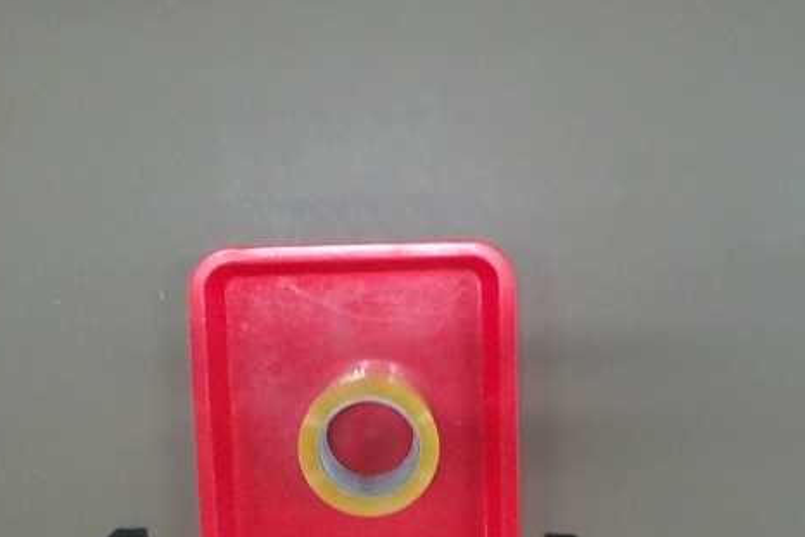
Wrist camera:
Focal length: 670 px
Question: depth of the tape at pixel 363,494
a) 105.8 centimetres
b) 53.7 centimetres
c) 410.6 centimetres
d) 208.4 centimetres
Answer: b

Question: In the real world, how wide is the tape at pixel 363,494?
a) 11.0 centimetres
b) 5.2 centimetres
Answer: a

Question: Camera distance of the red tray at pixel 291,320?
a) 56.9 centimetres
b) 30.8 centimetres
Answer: a

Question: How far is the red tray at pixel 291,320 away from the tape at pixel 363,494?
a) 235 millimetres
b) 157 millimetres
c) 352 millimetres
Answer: b

